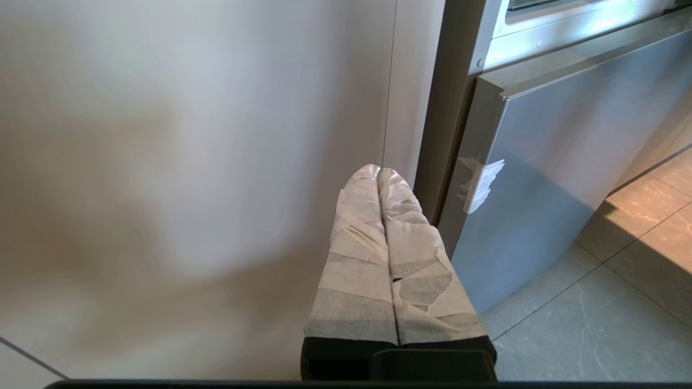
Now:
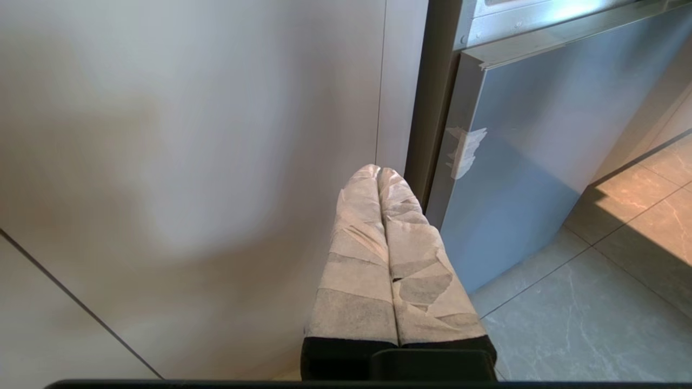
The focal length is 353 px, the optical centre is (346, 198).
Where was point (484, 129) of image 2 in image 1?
[502, 161]
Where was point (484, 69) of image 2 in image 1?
[506, 99]
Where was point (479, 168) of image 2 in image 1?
[494, 200]
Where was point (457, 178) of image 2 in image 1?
[470, 212]
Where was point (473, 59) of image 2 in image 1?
[493, 86]
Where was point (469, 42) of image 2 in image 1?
[486, 65]
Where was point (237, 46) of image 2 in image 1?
[218, 82]
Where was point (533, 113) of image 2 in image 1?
[554, 140]
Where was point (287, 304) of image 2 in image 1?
[283, 341]
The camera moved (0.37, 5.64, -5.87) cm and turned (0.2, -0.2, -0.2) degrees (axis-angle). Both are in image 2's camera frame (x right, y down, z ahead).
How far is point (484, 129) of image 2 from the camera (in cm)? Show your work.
Same point in image 1: (502, 161)
Lens distortion: small
Without the rotation = (502, 161) rotated by (-0.2, 0.2, 0.2) degrees = (504, 163)
Parallax in y = 163 - 129 = 34 px
Pixels from centre = 163 - 198 = -35 px
Depth = (focal length × move down - pixels from centre × move ahead) / parallax = (353 × 5.64 - (-35) × (-5.87)) / 34 = (1990.92 - 205.45) / 34 = 1785.47 / 34 = 52.5 cm
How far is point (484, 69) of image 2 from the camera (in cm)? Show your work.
Same point in image 1: (506, 99)
Lens distortion: small
Without the rotation = (506, 99) rotated by (-0.2, 0.2, 0.2) degrees = (508, 101)
Parallax in y = 101 - 69 = 32 px
Pixels from centre = 101 - 198 = -97 px
Depth = (focal length × move down - pixels from centre × move ahead) / parallax = (353 × 5.64 - (-97) × (-5.87)) / 32 = (1990.92 - 569.39) / 32 = 1421.53 / 32 = 44.4 cm
